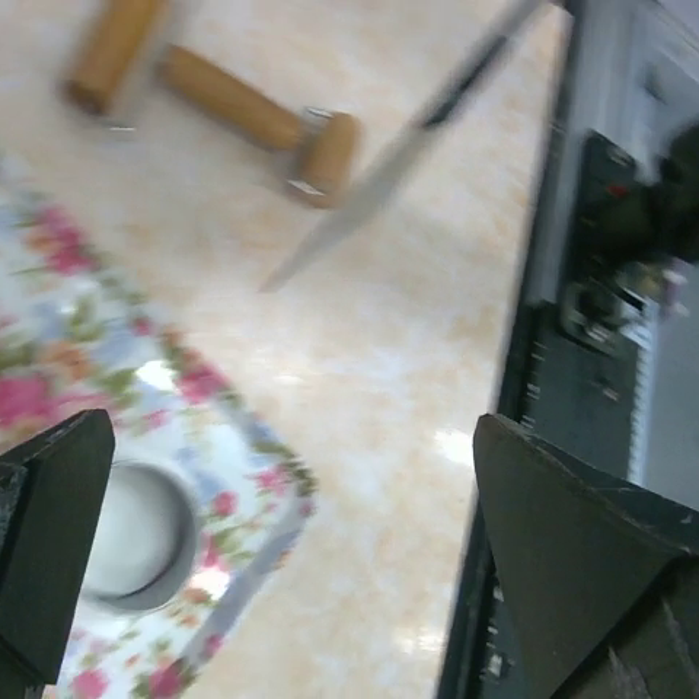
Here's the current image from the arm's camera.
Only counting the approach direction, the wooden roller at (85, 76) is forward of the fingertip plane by twenty-four centimetres.
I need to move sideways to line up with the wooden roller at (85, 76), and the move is eleven centimetres left.
